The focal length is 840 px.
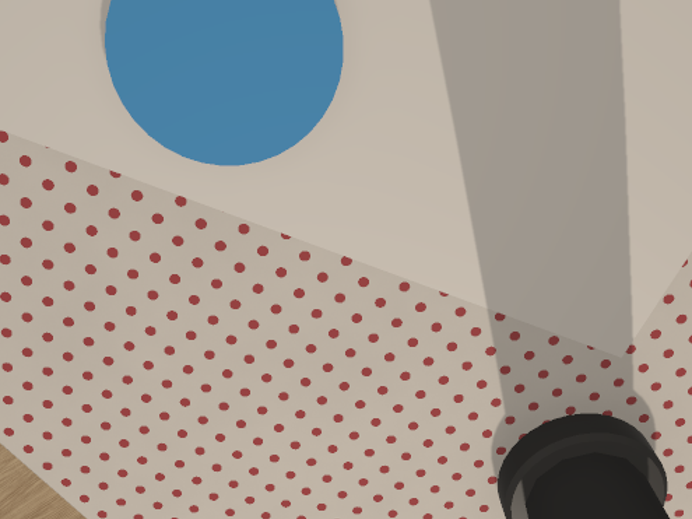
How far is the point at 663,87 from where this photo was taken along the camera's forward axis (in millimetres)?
393

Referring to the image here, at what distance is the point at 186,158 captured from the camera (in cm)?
39.2

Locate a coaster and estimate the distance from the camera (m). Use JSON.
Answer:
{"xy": [224, 51], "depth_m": 0.369}

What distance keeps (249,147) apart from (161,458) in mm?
189

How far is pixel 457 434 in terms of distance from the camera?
46.9 centimetres

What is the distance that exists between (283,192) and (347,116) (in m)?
0.05

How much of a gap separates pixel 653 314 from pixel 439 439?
0.432 feet

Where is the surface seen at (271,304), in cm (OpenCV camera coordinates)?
(-3.8, 2.3, 42.8)

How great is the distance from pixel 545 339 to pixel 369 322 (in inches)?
3.68

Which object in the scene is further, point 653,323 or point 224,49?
point 653,323

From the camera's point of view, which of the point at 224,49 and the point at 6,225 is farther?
the point at 6,225

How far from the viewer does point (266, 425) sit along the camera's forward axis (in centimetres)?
45.9

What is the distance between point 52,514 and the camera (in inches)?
53.50

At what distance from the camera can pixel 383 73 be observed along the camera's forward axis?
382 millimetres

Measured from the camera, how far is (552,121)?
396 mm

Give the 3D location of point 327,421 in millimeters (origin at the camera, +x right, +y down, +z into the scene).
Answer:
(-10, 89, 460)

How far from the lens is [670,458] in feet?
1.59
